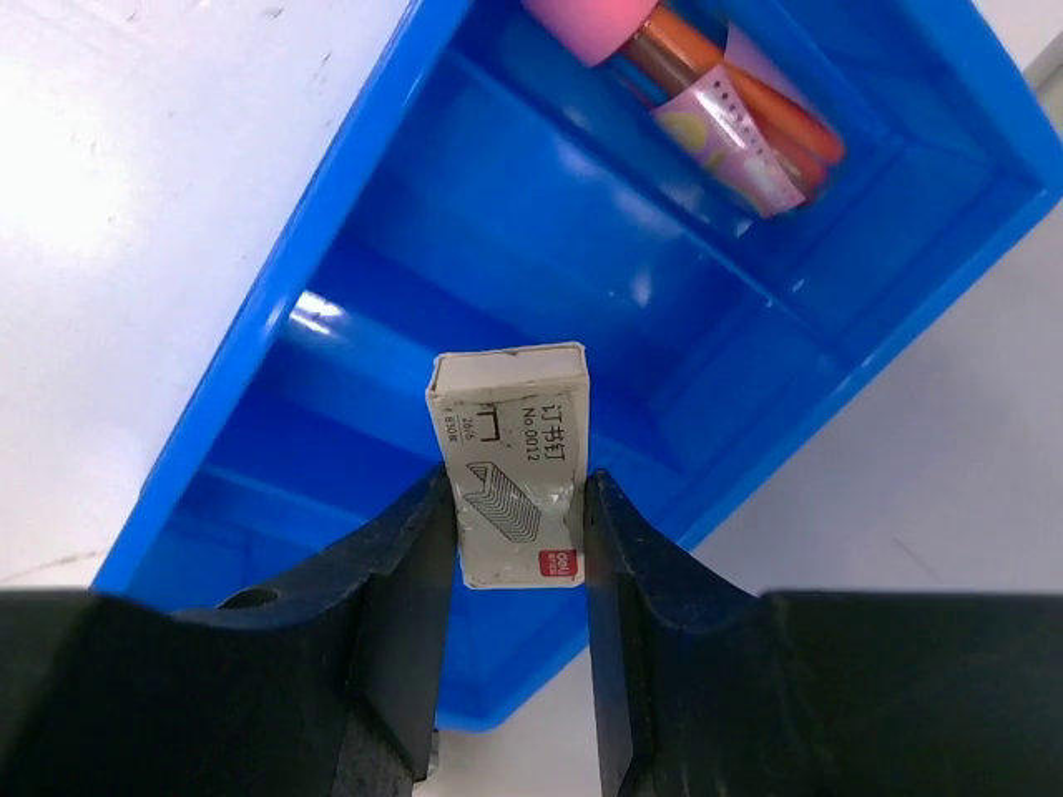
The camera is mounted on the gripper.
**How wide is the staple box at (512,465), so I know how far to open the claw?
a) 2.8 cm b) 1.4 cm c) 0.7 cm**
a

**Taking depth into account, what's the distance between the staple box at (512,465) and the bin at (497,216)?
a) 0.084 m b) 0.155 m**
b

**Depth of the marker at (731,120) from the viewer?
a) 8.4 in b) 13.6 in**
a

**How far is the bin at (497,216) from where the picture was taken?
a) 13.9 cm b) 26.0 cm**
b

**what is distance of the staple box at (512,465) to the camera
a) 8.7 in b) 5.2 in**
b

